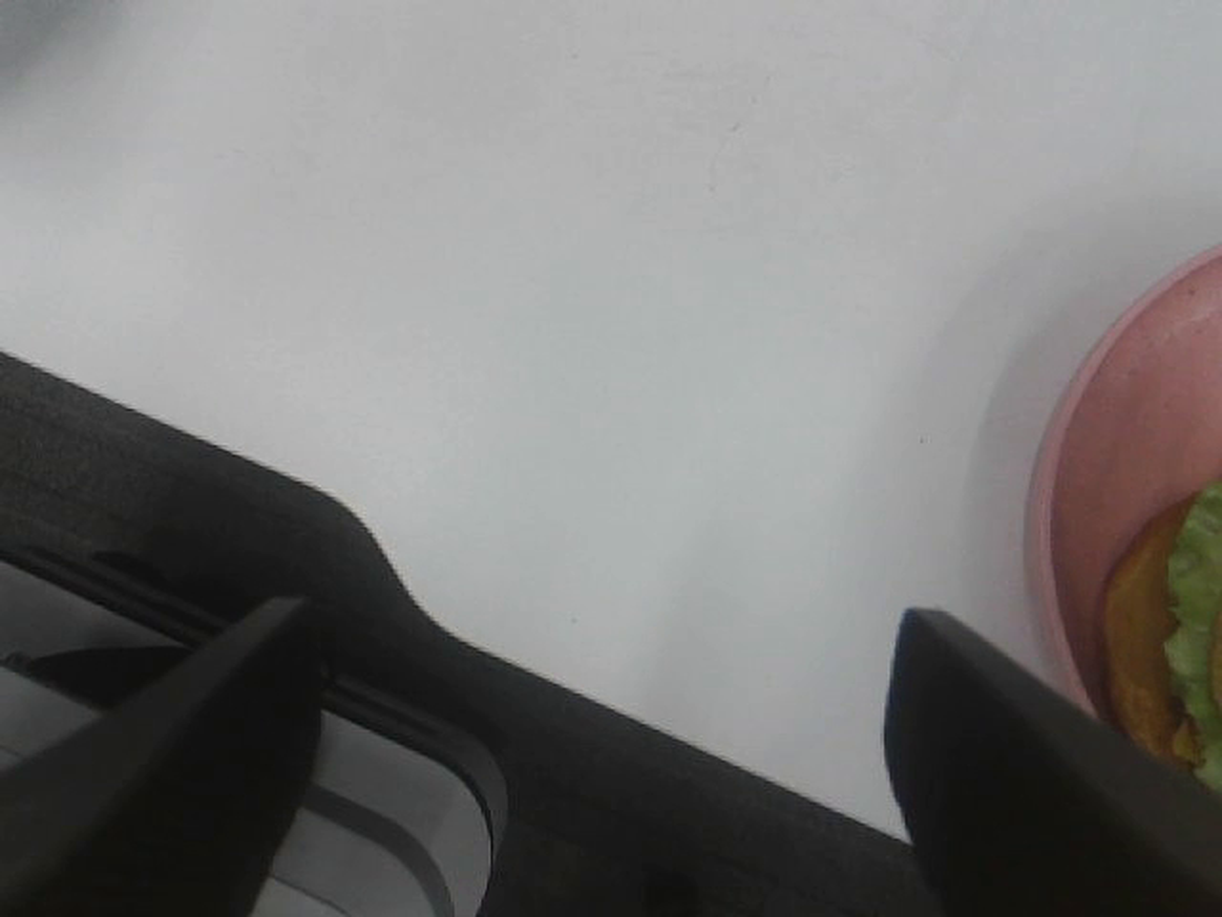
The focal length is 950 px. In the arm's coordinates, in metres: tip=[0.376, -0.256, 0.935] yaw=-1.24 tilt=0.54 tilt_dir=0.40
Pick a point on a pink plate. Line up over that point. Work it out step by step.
Pink plate: pixel (1104, 461)
Spot straight below the gripper: (639, 650)
Error right in the image ≈ 0.138 m
Error up in the image ≈ 0.057 m
Image right, in the arm's axes = (cos(yaw), sin(yaw)) = (cos(-1.24), sin(-1.24)) = (0.325, -0.946)
Image up, in the arm's axes = (-sin(yaw), cos(yaw)) = (0.946, 0.325)
Move = error right × image right + error up × image up = 0.138 × (0.325, -0.946) + 0.057 × (0.946, 0.325) = (0.099, -0.112) m
Target = tip + move = (0.376, -0.256) + (0.099, -0.112) = (0.475, -0.368) m
Length of the move = √(0.099² + (-0.112)²) = 0.149 m
Lined up before the move (within 0.02 m)? 0.149 ≥ 0.02, so no
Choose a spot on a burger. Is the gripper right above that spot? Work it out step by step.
Burger: pixel (1171, 640)
Spot straight below the gripper: (639, 650)
Error right in the image ≈ 0.153 m
Error up in the image ≈ 0.005 m
Image right, in the arm's axes = (cos(yaw), sin(yaw)) = (cos(-1.24), sin(-1.24)) = (0.325, -0.946)
Image up, in the arm's axes = (-sin(yaw), cos(yaw)) = (0.946, 0.325)
Move = error right × image right + error up × image up = 0.153 × (0.325, -0.946) + 0.005 × (0.946, 0.325) = (0.054, -0.143) m
Target = tip + move = (0.376, -0.256) + (0.054, -0.143) = (0.430, -0.399) m
Length of the move = √(0.054² + (-0.143)²) = 0.153 m
Lined up (within 0.02 m)? 0.153 ≥ 0.02, so no
